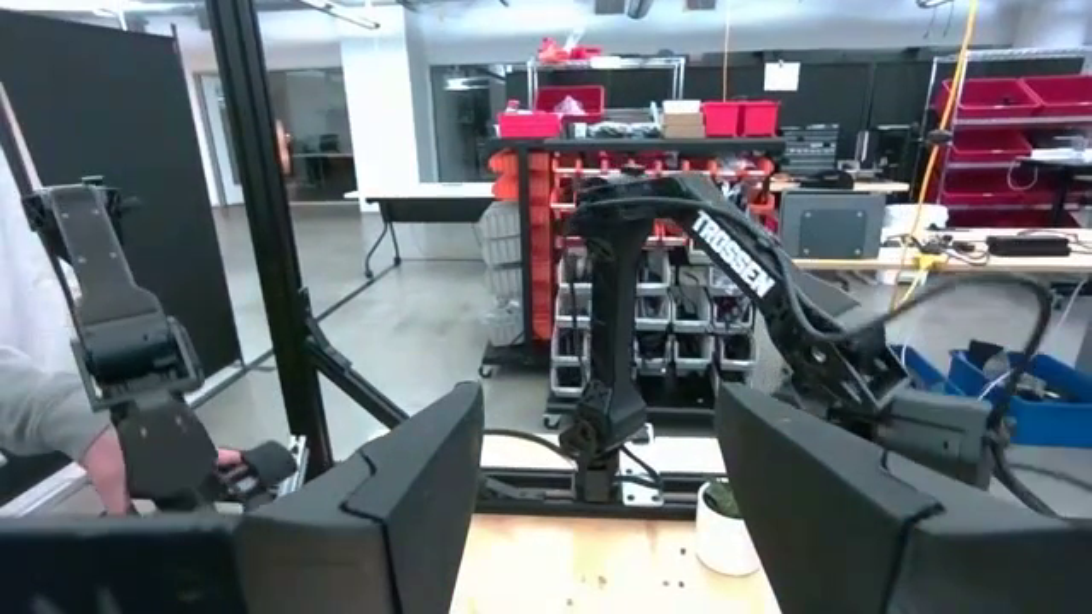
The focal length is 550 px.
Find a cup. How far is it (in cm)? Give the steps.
Location: (729, 529)
Opposite edges: (700, 486), (735, 575)
Span in the image = √((735 − 700)² + (575 − 486)²) = 96 px
Real span ≈ 9.8 cm
Depth = focal length × real span / span in the image = 550 × 9.8 / 96 = 56.1 cm
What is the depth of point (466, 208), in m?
4.42
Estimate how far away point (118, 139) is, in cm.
230.4
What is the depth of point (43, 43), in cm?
203.0
